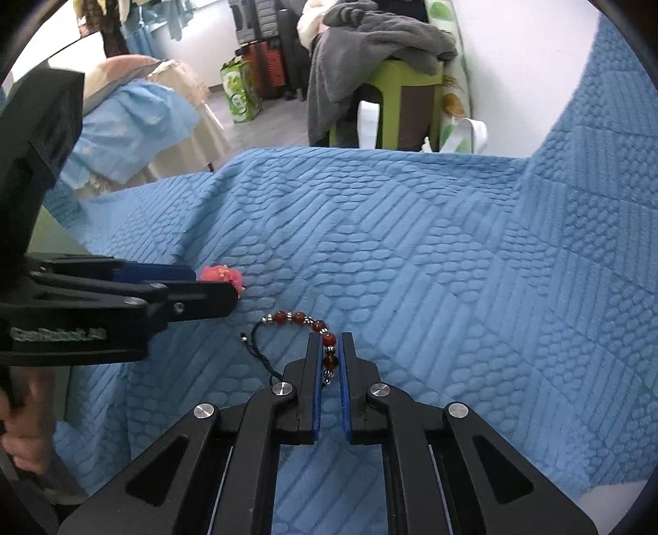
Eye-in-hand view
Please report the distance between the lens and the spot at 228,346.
The spot at 228,346 sits about 14.5 cm away.
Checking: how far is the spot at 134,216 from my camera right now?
Maybe 22.6 cm.
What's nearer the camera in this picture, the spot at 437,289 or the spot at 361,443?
That's the spot at 361,443.
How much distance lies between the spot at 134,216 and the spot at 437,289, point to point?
I'd say 31.6 cm.
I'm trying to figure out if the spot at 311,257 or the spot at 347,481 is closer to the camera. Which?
That would be the spot at 347,481.
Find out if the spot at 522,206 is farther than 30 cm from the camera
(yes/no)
No
